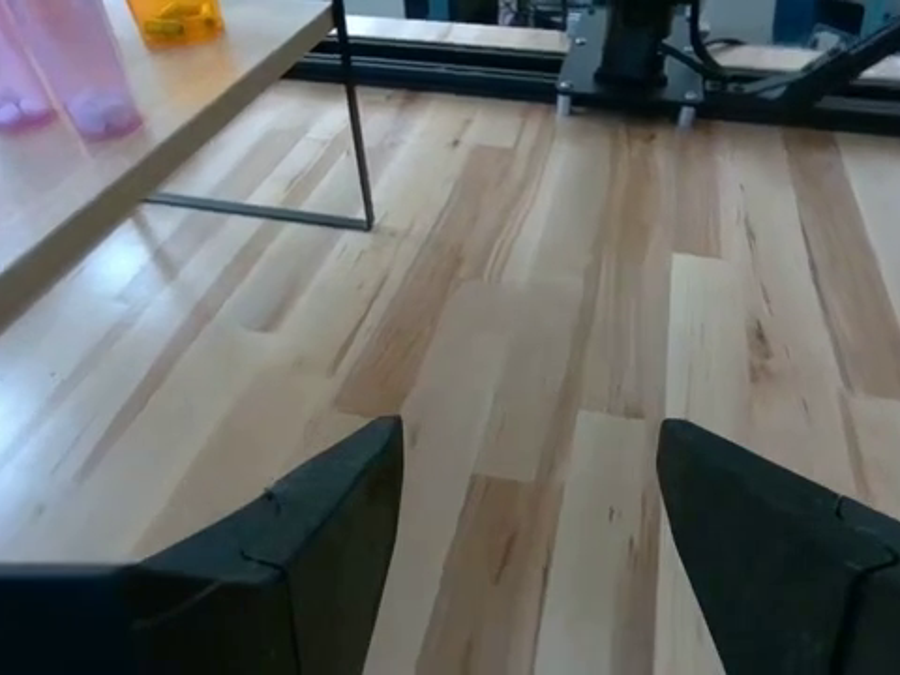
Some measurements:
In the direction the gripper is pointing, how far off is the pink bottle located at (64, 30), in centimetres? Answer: 13.1 cm
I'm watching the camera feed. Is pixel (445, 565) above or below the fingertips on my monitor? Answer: below
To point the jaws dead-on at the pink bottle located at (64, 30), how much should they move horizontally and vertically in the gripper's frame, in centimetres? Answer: left: 15.4 cm, up: 8.5 cm
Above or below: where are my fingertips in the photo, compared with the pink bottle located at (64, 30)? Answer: below
